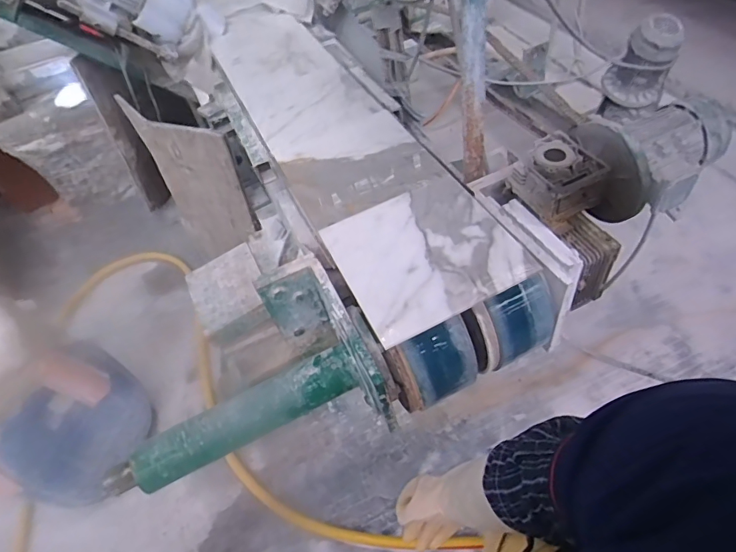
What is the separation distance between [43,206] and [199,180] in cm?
113.3

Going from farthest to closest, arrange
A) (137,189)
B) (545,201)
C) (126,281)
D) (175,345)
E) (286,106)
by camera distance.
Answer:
1. (137,189)
2. (126,281)
3. (175,345)
4. (286,106)
5. (545,201)

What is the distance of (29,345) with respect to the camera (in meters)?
1.123

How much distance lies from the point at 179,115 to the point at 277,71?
65.4cm

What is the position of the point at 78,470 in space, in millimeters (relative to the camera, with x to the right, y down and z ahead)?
(-748, 504, 1248)

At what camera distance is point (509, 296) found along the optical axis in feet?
2.622

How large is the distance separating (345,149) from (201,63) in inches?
29.73

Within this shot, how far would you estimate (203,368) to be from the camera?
163.6 centimetres

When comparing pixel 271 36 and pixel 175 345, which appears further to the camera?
pixel 175 345

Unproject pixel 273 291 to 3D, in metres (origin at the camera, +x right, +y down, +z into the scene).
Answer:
(-0.182, 0.031, 0.920)

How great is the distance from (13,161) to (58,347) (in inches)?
51.12

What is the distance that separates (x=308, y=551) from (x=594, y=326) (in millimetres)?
1150

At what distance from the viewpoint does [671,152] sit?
79.2 cm

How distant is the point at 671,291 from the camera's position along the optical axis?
1.510 meters

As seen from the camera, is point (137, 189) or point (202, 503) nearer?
point (202, 503)

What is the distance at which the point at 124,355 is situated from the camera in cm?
171.0

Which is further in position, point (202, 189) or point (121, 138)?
point (121, 138)

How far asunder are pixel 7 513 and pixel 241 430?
109.2cm

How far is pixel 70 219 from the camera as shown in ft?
7.101

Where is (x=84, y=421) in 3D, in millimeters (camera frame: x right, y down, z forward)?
(-729, 376, 1239)

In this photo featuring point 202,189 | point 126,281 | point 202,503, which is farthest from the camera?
point 126,281

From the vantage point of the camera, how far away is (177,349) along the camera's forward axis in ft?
5.559

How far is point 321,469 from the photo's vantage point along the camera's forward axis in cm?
140.1
